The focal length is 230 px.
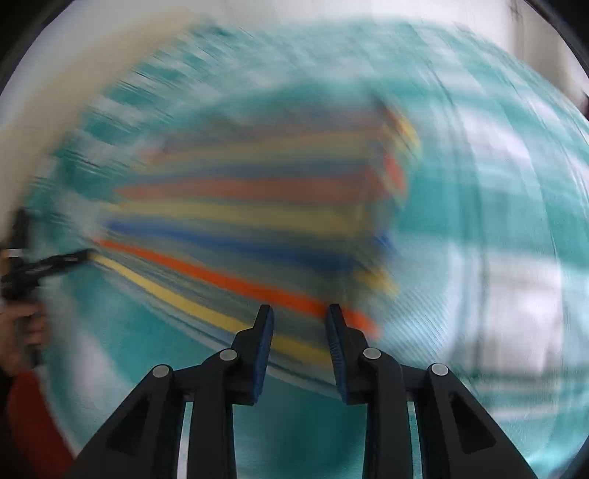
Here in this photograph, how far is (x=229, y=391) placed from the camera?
0.208ft

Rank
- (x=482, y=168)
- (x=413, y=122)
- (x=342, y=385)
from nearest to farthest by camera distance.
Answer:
(x=342, y=385)
(x=482, y=168)
(x=413, y=122)

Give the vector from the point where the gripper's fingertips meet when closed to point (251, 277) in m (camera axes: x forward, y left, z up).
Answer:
(0.004, 0.029, 0.022)

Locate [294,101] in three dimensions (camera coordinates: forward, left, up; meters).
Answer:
(0.226, 0.004, 0.180)

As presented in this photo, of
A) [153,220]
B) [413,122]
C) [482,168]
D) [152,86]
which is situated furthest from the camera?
[152,86]

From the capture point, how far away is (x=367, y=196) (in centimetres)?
13.9

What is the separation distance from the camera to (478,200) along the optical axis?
0.114 m

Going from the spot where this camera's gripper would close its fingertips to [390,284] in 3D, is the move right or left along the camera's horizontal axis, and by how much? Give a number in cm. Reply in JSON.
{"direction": "right", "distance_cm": 4.6}

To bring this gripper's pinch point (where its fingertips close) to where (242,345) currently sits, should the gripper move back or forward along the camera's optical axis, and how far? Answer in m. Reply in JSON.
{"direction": "back", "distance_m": 0.048}

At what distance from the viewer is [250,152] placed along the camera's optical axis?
194 mm

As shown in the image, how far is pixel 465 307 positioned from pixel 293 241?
0.351ft

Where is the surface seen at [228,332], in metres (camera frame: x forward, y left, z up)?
(0.121, 0.040, -0.046)

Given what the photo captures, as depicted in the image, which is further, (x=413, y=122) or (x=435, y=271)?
(x=413, y=122)

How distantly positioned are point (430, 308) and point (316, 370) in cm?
6.6

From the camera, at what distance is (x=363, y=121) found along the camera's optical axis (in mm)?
175

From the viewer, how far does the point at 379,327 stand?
0.100 metres

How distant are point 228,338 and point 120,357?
11.2 cm

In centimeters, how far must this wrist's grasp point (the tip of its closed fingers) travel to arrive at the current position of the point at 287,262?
3.2

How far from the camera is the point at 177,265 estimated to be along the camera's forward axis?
0.507ft

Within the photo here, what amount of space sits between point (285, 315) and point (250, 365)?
0.046 m

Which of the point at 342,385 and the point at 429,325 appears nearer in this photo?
the point at 342,385

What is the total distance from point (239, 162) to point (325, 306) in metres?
0.151

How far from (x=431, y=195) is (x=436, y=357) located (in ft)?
0.327

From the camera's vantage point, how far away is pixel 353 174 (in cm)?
14.9

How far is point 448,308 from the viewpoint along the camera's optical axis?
9.6cm

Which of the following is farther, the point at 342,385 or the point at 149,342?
the point at 149,342

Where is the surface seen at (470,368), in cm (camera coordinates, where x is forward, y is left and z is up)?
(7.8, -8.8, -5.8)
